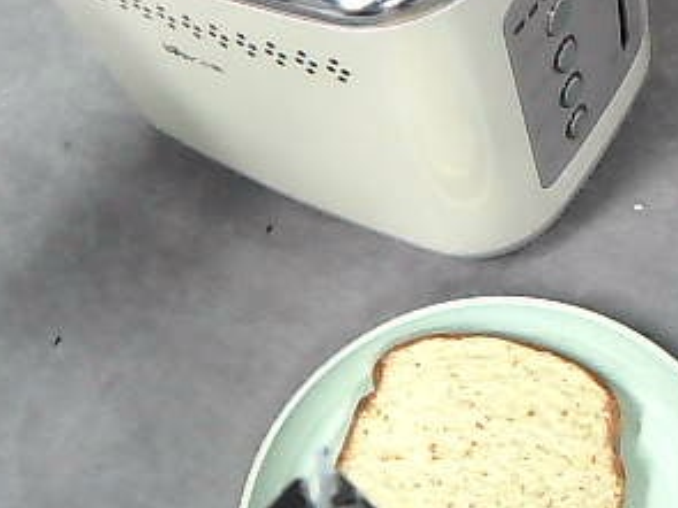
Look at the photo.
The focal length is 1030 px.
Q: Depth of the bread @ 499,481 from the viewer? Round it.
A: 40cm
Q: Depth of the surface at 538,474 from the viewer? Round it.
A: 39cm
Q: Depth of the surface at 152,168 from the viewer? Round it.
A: 56cm
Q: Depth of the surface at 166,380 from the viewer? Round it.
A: 49cm
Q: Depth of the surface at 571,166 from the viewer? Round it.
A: 43cm
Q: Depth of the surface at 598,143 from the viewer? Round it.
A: 45cm
